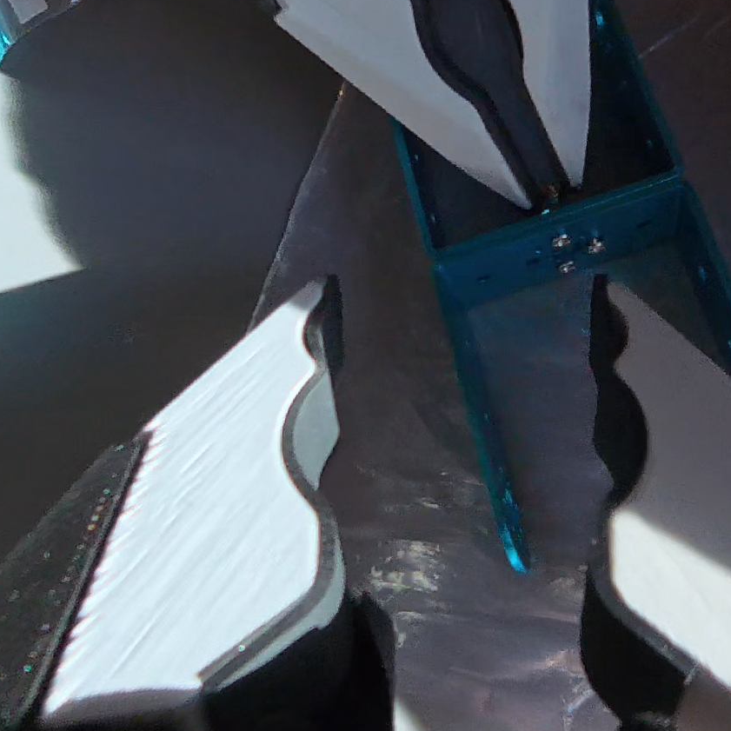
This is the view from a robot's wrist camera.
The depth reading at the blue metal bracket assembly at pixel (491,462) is 140mm.
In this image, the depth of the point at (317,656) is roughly 73mm.
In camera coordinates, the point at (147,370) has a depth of 196mm.
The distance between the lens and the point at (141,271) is 205mm.
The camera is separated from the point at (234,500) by 86mm.
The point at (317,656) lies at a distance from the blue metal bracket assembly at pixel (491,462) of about 74mm.
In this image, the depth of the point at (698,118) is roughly 158mm.
